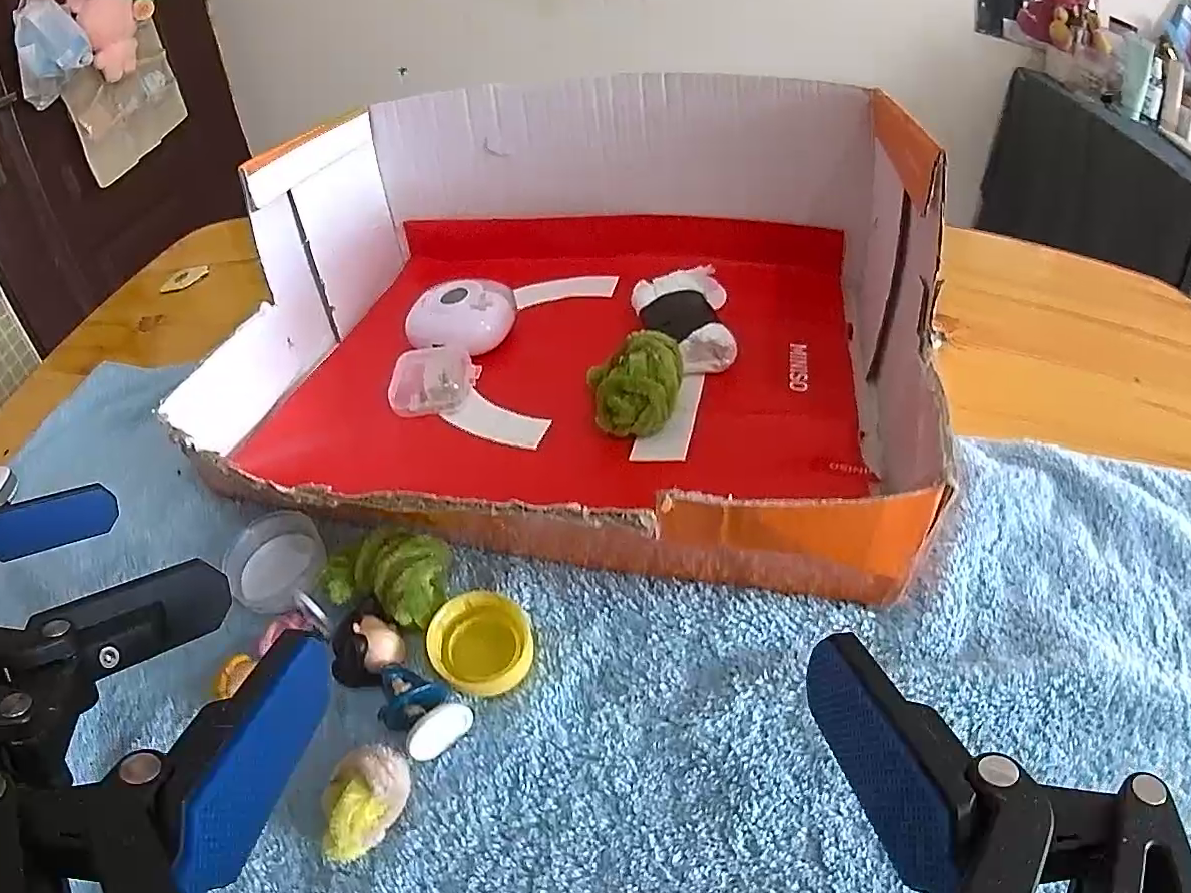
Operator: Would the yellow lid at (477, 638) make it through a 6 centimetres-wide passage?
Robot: yes
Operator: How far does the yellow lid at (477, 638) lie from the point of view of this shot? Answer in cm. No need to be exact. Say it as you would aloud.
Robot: eighteen centimetres
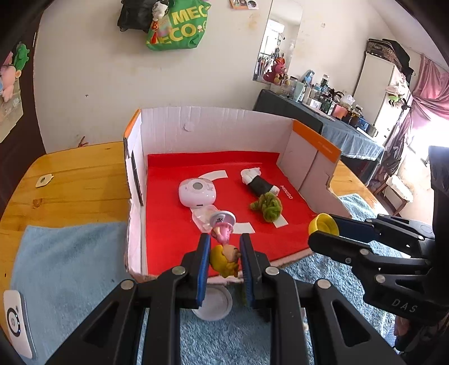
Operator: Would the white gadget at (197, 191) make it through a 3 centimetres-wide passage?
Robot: no
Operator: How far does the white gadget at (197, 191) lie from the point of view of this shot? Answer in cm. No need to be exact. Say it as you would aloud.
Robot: twenty-two centimetres
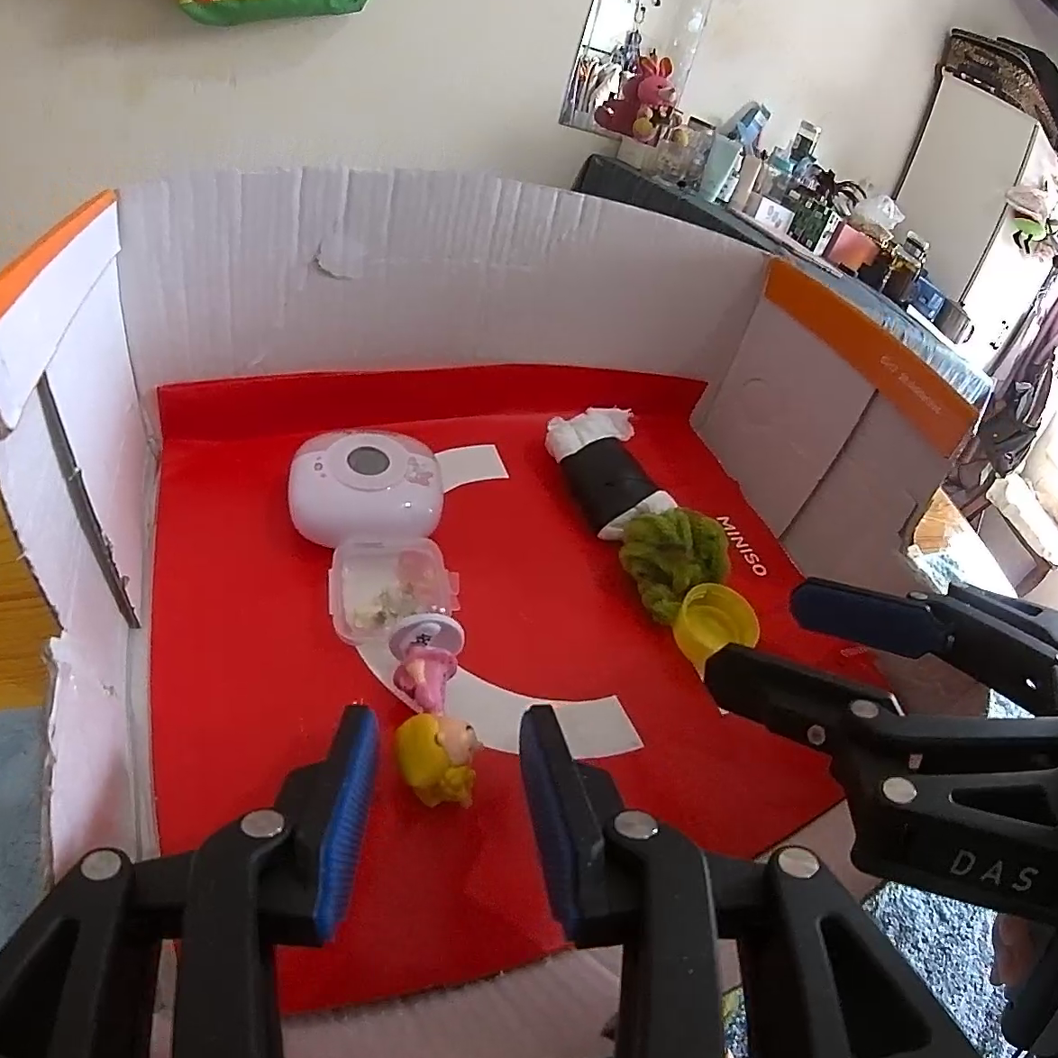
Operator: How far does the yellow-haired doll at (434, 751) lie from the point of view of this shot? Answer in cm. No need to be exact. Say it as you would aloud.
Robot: twelve centimetres
